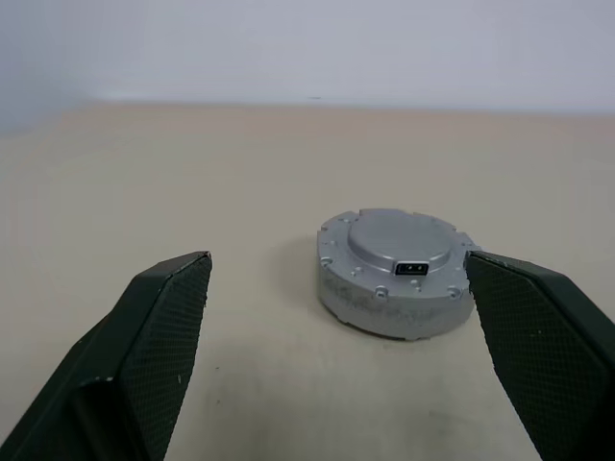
In the real scene, point <532, 424> and point <249, 372> are separated by 10.9 centimeters, point to point.
The straight-line distance between point <192, 254> and point <575, 419> is 8.6 centimeters.
The depth at point <532, 424> is 7.3 centimeters.
Point <575, 419> has a depth from the camera of 6.2 centimeters.
